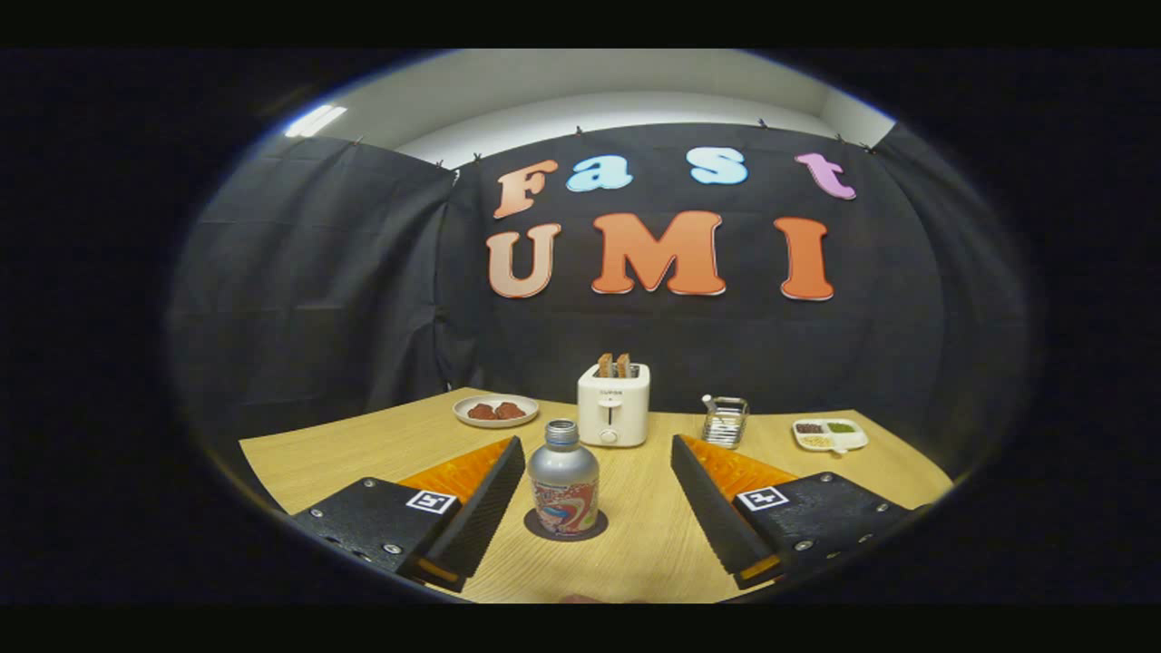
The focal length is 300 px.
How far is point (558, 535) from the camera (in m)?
0.26
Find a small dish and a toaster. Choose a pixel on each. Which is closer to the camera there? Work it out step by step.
Small dish: at (482, 400), depth ~ 78.6 cm
Toaster: at (610, 395), depth ~ 51.4 cm
Compare the depths: 51.4 < 78.6
Closer to the camera: toaster
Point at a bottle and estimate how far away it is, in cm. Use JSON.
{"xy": [562, 463], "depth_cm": 24.8}
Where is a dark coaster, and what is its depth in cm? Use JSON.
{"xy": [533, 527], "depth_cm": 27.1}
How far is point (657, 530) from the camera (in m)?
0.27
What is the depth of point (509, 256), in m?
1.02
